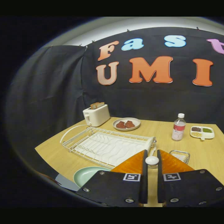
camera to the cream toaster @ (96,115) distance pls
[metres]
Roughly 0.760 metres.
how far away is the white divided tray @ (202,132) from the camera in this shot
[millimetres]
Roughly 416 millimetres.
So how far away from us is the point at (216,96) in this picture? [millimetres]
Roughly 434 millimetres.
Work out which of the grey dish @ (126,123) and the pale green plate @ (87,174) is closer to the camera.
The pale green plate.
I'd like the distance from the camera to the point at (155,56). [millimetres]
Roughly 618 millimetres.
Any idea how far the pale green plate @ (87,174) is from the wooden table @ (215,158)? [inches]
Roughly 22.3 inches.
